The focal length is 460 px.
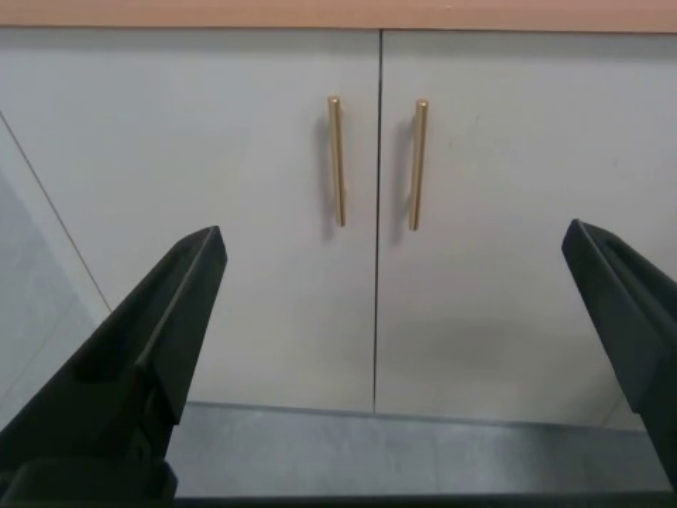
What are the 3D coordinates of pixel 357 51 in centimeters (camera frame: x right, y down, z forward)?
(1.6, -17.0, 38.8)

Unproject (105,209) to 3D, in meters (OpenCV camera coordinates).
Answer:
(-0.268, -0.051, 0.540)

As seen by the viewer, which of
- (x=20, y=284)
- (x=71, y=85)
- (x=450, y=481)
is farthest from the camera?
(x=450, y=481)

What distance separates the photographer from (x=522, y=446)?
85.5 centimetres

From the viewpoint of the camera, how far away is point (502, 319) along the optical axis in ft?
1.979

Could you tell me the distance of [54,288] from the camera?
0.640m

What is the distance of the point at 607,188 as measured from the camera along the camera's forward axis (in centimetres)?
45.5

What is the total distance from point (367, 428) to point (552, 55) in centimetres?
73.8

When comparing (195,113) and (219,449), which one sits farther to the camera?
(219,449)

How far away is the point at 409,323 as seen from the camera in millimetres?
623

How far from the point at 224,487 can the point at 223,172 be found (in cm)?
61.1

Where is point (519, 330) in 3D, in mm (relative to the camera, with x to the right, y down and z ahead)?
(247, 105, 616)

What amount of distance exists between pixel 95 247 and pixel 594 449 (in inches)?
35.98

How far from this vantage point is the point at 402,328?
0.631m

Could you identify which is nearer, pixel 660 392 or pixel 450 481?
pixel 660 392

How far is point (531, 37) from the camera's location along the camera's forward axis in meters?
0.365

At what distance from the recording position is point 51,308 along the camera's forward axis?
2.111 ft

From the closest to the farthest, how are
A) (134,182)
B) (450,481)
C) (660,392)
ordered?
1. (660,392)
2. (134,182)
3. (450,481)

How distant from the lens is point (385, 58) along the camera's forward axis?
38.9 centimetres

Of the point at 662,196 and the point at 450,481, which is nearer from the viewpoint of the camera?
the point at 662,196

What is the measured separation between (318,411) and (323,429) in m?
0.039

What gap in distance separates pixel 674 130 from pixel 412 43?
0.844ft

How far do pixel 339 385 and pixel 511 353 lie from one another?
0.897 ft
